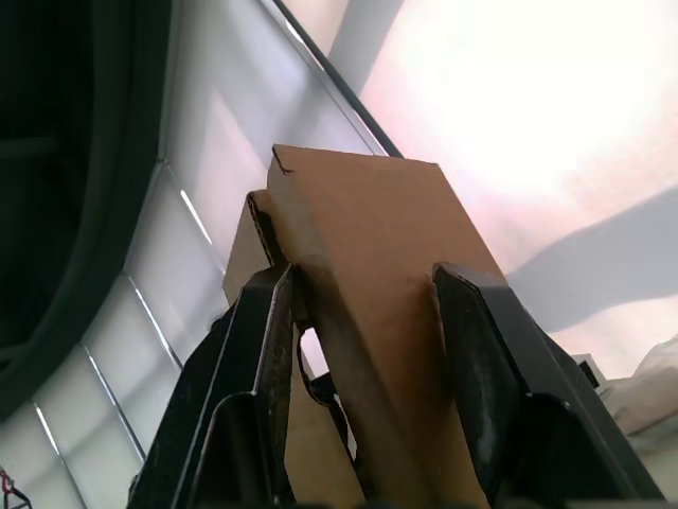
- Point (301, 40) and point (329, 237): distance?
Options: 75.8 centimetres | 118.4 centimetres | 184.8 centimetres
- 118.4 centimetres
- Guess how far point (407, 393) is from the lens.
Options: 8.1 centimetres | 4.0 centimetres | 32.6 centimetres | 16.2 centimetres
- 8.1 centimetres
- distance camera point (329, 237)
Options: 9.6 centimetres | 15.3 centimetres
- 9.6 centimetres
